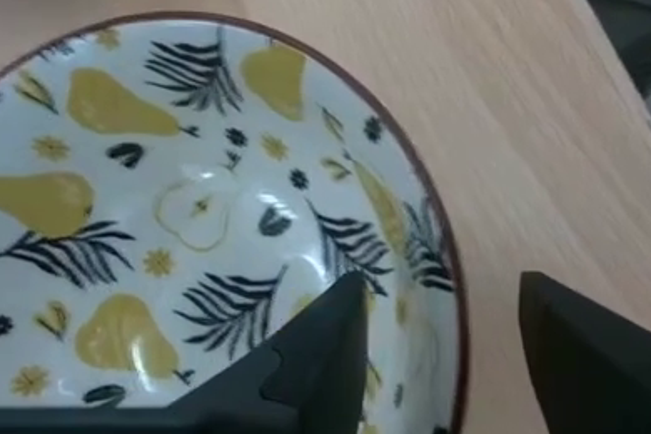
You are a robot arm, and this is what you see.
**If I wanted my jaws lined up with the patterned bowl @ column 157, row 246, how far would I slide sideways?**
left by 2.7 inches

**depth of the patterned bowl @ column 157, row 246**
5.4 inches

